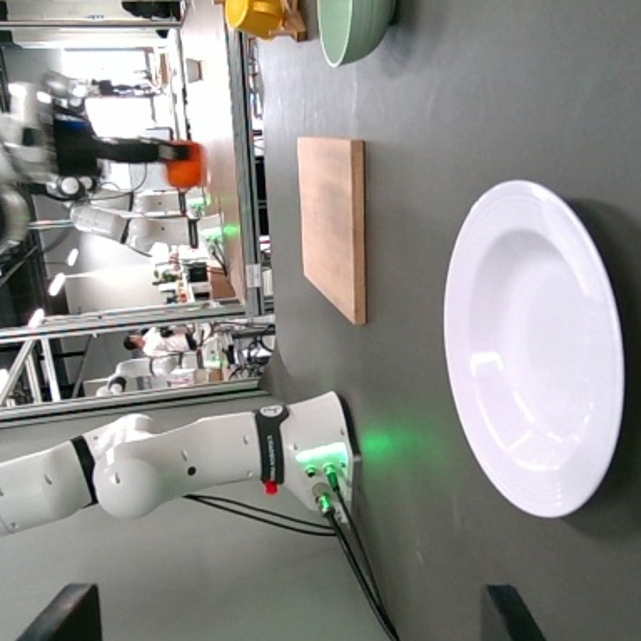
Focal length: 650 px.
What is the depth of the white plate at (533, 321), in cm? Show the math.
True span ≈ 20.9 cm
Opposite edges: (513, 183), (554, 516)
Span in the image = √((554 - 513)² + (516 - 183)²) = 336 px
Distance = focal length × true span / span in the image = 650 × 20.9 / 336 = 40.4 cm
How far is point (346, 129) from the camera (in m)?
0.850
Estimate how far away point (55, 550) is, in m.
1.113
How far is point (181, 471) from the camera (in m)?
0.954
